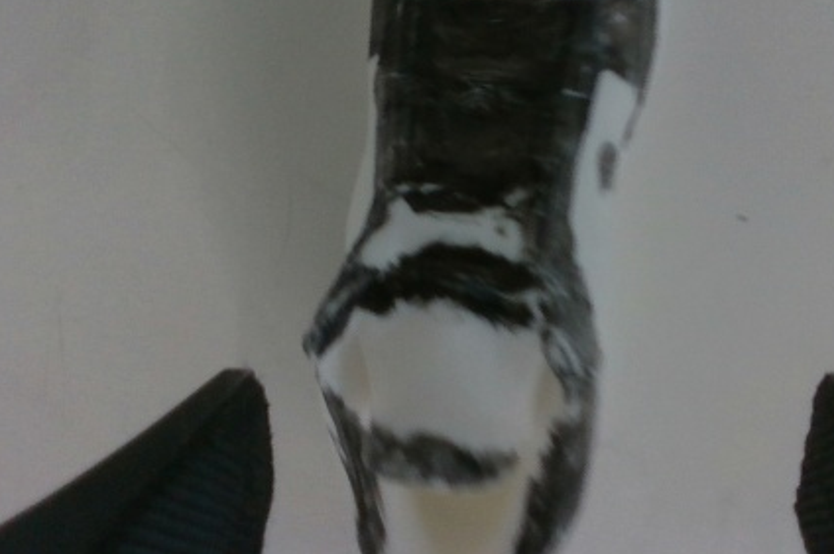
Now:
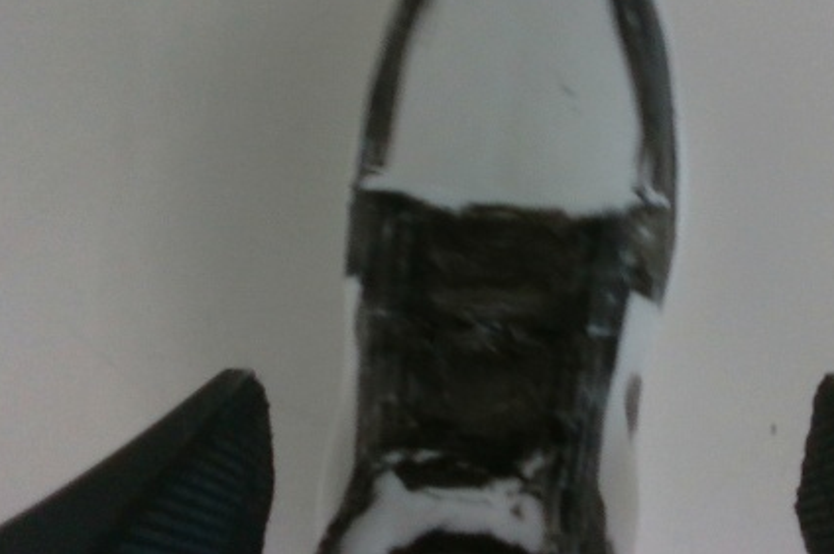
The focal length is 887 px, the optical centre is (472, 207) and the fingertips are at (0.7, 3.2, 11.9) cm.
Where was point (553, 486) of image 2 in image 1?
[531, 213]
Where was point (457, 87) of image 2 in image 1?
out of view
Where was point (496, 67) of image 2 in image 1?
out of view
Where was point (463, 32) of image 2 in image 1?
out of view
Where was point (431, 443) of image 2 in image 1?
[434, 178]
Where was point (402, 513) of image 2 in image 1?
[409, 229]
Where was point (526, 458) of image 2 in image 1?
[509, 192]
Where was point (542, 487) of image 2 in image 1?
[522, 213]
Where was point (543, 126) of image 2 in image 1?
out of view
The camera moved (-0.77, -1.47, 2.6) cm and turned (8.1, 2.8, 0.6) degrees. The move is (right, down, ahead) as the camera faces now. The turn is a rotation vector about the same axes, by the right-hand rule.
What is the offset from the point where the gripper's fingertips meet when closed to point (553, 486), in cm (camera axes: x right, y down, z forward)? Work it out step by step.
Match in image 1: (531, 213)
Lens distortion: small
Corrected for the turn = (531, 213) rotated by (-8.1, -2.8, -0.6) degrees = (489, 339)
Shift in y = 339 - 486 = -147 px
Pixels from centre = 339 - 207 = 132 px
Depth = (focal length · move down - pixels from centre · move ahead) / shift = (887 · (-1.47) - 132 · 2.6) / (-147) = (-1303.89 - 343.2) / (-147) = -1647.09 / (-147) = 11.2 cm
Right of the camera = (x - centre x) · depth / focal length = (553 - 472) · 11.2 / 887 = 1.0 cm
Down from the camera = (y - centre y) · depth / focal length = (486 - 207) · 11.2 / 887 = 3.5 cm
Offset = (right, down, depth) - fingertips = (1.0, 3.5, 11.2) - (0.7, 3.2, 11.9) = (0.3, 0.3, -0.7) cm
Between the fingers? yes
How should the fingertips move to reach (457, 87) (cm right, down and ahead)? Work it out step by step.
Match in image 1: out of view, so can't triangulate
Depth ≈ 12.6 cm
Right of the camera = (x - centre x) · depth / focal length = (457 - 472) · 12.6 / 887 = -0.2 cm
Down from the camera = (y - centre y) · depth / focal length = (87 - 207) · 12.6 / 887 = -1.7 cm
Offset = (right, down, depth) - fingertips = (-0.2, -1.7, 12.6) - (0.7, 3.2, 11.9) = (-0.9, -4.9, 0.7) cm
Between the fingers? no
